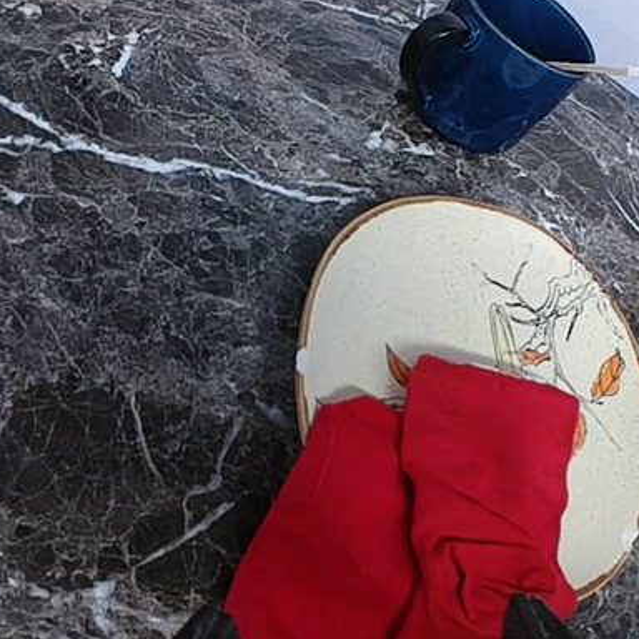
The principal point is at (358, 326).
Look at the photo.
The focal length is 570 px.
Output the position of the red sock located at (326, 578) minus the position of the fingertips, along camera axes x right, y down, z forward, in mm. (-14, 39, 103)
